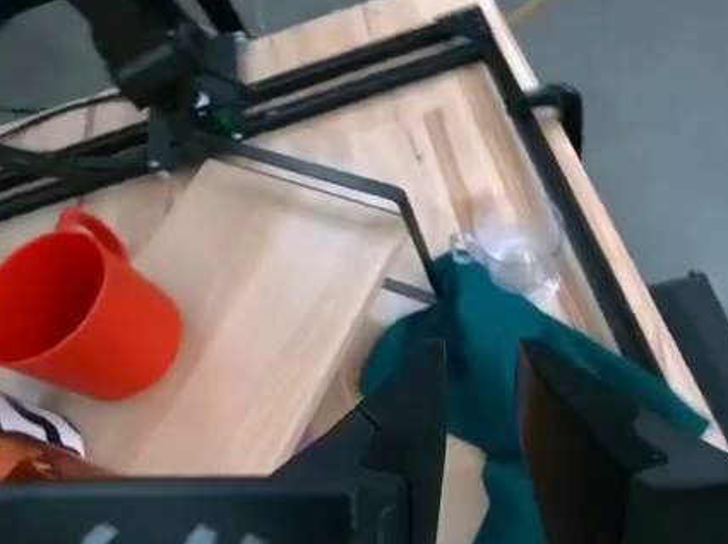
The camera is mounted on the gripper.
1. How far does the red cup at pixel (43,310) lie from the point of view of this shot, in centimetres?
34.5 cm
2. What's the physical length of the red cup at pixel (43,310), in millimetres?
112 mm
